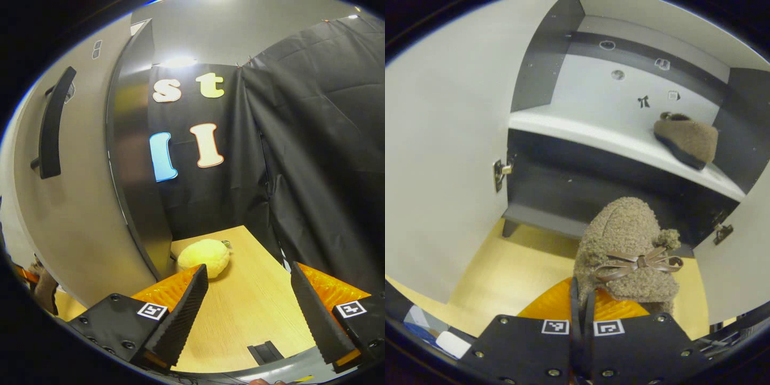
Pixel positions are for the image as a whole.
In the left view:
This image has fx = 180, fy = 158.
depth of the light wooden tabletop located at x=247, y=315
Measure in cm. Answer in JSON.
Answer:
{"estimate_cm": 31.3}
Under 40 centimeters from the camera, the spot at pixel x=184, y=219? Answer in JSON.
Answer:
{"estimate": false}
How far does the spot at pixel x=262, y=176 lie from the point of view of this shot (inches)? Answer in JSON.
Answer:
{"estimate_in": 37.8}
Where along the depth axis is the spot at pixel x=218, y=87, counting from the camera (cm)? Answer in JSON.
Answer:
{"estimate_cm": 101.6}
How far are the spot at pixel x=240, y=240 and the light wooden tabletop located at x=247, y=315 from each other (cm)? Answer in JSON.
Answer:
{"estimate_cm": 45.0}
